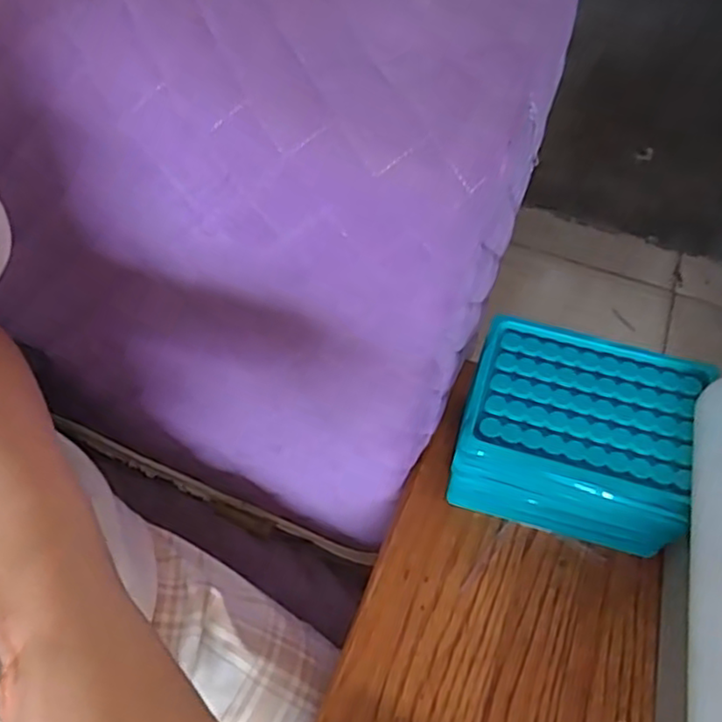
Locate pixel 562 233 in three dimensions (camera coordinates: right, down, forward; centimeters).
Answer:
(37.1, -23.6, 130.8)

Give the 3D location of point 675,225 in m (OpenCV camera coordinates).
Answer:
(0.570, -0.246, 1.291)

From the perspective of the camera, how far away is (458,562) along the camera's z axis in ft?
1.42

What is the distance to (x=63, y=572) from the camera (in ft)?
0.69

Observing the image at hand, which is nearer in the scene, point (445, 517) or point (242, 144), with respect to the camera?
point (242, 144)

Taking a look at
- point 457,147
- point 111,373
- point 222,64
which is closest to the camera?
point 457,147

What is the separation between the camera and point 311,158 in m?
0.33

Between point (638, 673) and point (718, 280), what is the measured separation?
40.95 inches

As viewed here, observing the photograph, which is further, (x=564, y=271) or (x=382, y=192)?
(x=564, y=271)

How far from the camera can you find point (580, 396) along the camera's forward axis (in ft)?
1.30

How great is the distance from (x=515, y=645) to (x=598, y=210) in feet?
3.55

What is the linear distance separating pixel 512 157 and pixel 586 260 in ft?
3.39

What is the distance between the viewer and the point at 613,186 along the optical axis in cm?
133.0

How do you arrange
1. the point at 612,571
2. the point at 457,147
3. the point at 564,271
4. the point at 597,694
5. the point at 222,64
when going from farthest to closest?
the point at 564,271
the point at 612,571
the point at 597,694
the point at 222,64
the point at 457,147

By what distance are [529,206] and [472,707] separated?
112.6 cm

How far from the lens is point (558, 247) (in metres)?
1.29

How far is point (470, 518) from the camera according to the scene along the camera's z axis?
1.466 feet

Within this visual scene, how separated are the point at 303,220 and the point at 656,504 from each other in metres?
0.23

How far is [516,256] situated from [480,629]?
0.96 meters

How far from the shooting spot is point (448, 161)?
0.31 m

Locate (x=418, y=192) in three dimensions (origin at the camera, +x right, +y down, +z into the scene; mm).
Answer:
(26, -75, 314)

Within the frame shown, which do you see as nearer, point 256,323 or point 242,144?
point 242,144

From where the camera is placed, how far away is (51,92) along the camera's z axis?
367 millimetres
